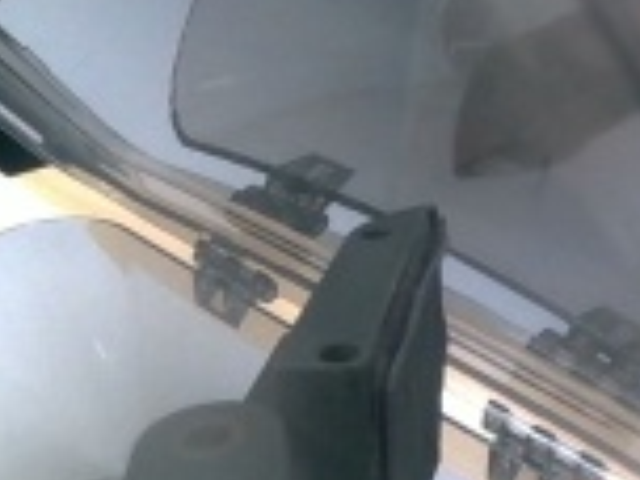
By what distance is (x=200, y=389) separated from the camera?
0.282m

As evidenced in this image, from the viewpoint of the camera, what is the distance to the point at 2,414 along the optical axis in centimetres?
30.2

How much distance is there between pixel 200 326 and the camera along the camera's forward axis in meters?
0.266

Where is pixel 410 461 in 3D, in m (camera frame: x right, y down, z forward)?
(0.008, 0.019, 0.080)

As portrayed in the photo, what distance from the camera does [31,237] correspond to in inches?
11.19

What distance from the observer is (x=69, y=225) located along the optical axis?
287mm

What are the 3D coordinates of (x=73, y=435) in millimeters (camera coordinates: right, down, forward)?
(-75, 62, 319)

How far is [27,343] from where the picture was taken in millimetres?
296

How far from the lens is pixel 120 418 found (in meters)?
0.321

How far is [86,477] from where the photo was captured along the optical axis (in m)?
0.330

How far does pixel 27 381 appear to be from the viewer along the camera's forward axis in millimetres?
302
